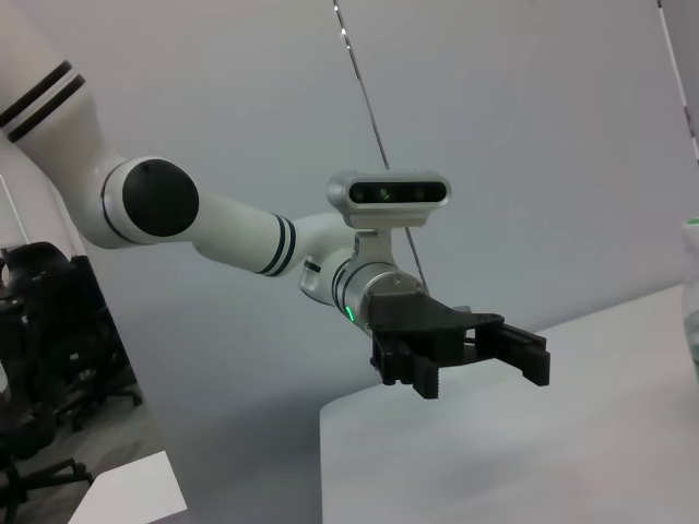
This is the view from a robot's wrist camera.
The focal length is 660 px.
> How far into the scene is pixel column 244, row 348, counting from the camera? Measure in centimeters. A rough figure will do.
Roughly 89 cm.
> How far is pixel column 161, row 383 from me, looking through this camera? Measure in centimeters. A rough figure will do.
Roughly 89 cm.
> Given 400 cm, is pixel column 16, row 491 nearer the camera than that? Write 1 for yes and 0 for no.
1
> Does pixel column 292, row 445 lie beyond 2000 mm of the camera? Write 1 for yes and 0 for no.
0
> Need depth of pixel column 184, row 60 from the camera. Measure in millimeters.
Roughly 828 mm.
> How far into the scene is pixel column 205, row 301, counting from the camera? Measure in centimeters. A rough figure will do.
Roughly 88 cm.
